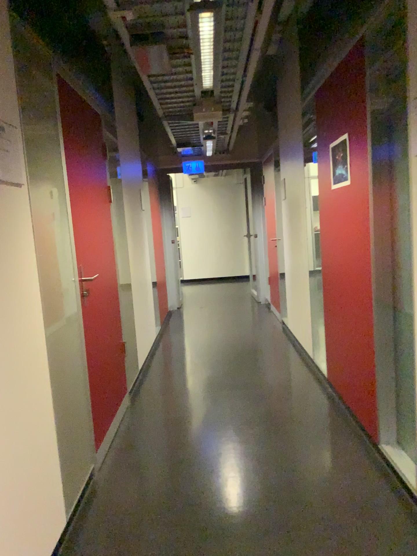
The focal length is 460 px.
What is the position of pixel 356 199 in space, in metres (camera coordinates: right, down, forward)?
(0.80, -0.39, 2.48)

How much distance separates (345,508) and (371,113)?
71.4 inches

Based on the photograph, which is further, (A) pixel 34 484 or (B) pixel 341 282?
(B) pixel 341 282

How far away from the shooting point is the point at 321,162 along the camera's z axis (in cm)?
314

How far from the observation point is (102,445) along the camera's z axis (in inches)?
107

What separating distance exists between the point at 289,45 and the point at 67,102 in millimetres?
2145

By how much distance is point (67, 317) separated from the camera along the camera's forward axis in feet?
7.06

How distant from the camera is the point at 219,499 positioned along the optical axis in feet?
7.05

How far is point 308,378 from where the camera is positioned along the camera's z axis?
3.70 m

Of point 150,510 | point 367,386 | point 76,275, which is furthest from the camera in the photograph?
point 367,386

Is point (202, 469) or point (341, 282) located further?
point (341, 282)

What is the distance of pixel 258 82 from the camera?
3566mm

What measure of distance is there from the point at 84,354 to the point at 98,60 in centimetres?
251

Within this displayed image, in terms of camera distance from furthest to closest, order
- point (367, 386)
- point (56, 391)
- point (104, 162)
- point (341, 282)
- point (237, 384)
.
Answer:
point (237, 384) > point (104, 162) > point (341, 282) > point (367, 386) > point (56, 391)

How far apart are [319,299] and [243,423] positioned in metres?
1.27

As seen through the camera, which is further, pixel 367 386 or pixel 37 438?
pixel 367 386

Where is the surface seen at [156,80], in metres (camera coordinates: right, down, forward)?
(-0.36, -1.35, 3.24)

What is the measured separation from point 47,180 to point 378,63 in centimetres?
163

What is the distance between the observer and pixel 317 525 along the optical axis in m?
1.93

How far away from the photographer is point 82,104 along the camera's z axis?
2.70m

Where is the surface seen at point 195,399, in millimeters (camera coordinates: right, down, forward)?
(-90, 950, 3412)

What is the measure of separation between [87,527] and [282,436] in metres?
1.22

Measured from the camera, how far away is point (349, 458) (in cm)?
244
